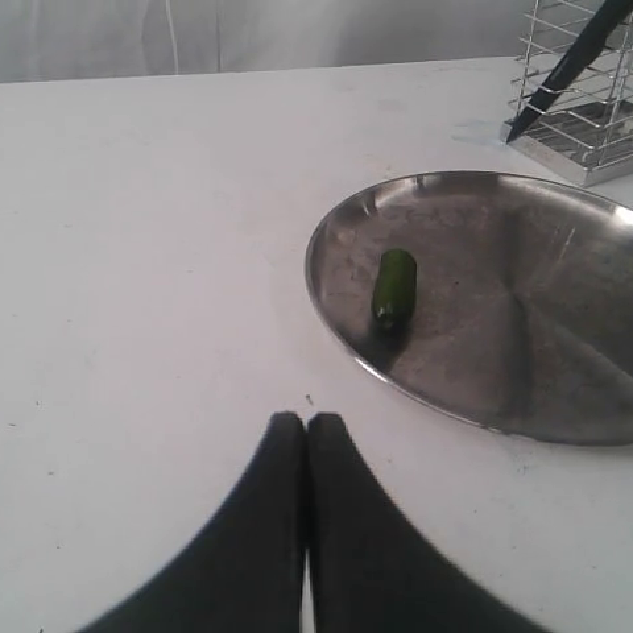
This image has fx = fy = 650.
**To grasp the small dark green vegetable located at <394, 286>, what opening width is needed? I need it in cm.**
2.3 cm

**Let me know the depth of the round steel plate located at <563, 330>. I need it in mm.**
370 mm

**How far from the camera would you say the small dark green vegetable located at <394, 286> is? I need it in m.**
0.365 m

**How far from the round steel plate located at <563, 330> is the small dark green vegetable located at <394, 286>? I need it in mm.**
99 mm

